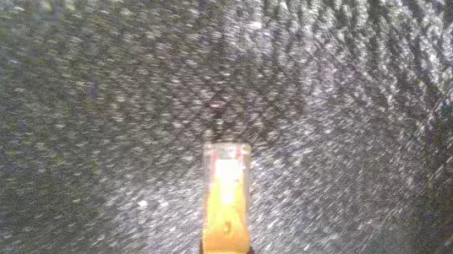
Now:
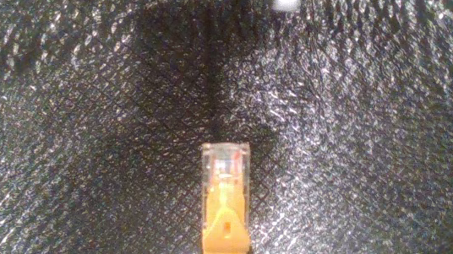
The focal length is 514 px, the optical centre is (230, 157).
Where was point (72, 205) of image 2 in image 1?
out of view
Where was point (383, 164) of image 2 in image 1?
[309, 179]
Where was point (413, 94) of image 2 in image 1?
[353, 103]
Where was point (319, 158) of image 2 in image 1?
hidden
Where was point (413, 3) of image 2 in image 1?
out of view
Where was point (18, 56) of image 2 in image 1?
out of view
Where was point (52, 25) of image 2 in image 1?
out of view
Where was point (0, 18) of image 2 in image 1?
out of view
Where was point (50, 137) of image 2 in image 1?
out of view
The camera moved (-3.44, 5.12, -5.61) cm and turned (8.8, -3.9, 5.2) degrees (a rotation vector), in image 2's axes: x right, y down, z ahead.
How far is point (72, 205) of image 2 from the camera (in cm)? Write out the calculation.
Same point in image 1: out of view, so can't triangulate
Depth by eye ≈ 36.6 cm
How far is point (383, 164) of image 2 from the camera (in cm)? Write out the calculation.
Same point in image 1: (309, 179)
Lens distortion: small
Without the rotation = (309, 179) rotated by (-8.8, 3.9, -5.2) degrees = (352, 251)
Shift in y = 251 − 164 = 87 px
Pixels from centre = 251 − 157 = 94 px
Depth = (focal length × move down − pixels from centre × move ahead) ÷ shift = (514 × 5.12 − 94 × (-5.61)) ÷ 87 = (2631.68 − (-527.34)) ÷ 87 = 3159.02 ÷ 87 = 36.3 cm
